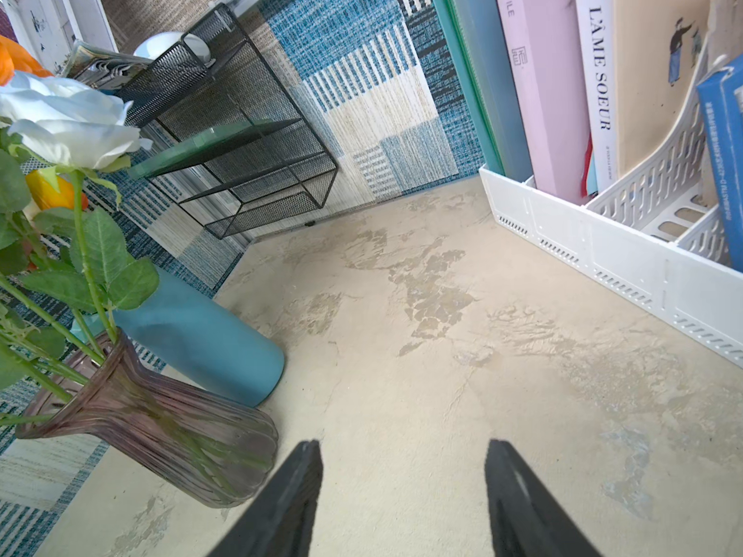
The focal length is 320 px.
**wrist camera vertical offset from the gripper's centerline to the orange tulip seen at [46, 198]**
Up 1.4 cm.

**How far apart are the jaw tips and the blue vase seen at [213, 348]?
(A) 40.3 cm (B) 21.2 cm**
A

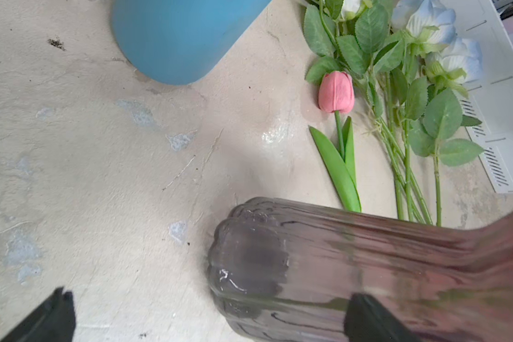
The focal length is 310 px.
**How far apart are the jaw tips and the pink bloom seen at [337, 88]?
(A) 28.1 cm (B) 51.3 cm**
A

